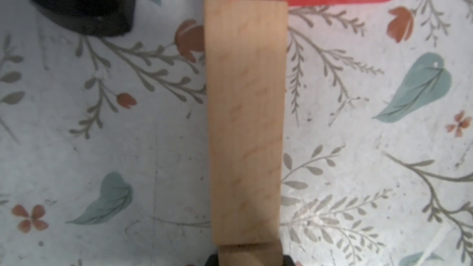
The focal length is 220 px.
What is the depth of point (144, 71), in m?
0.07
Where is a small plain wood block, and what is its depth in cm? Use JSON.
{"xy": [246, 24], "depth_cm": 6.3}
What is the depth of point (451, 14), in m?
0.08
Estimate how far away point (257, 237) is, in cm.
7.9
